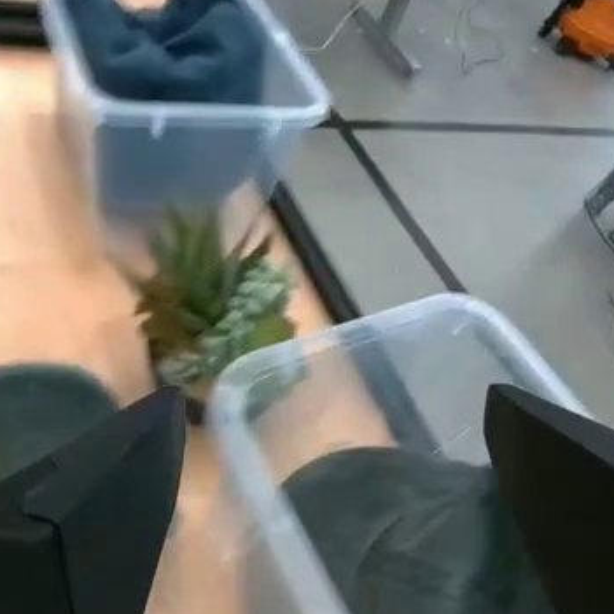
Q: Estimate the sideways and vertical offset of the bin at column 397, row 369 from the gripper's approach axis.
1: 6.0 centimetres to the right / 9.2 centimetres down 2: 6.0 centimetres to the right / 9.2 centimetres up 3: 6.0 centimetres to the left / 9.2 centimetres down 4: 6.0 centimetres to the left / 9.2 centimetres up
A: 1
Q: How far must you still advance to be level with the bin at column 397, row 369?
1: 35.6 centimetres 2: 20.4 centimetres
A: 2
